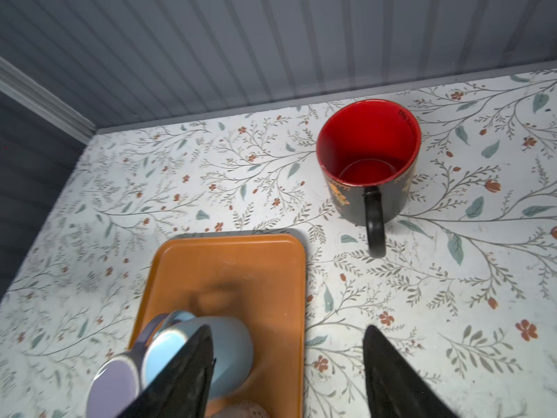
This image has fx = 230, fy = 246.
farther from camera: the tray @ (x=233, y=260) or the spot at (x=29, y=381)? The spot at (x=29, y=381), it's more distant.
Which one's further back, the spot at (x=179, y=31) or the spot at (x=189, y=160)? The spot at (x=189, y=160), I'd say.
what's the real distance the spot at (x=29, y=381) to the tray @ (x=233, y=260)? About 0.409 m apart.
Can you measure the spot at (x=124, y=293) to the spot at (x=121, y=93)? Roughly 0.439 m in a straight line.
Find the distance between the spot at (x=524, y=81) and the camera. I'd say 0.310 m.
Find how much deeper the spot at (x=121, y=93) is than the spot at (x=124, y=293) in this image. That's about 0.151 m.
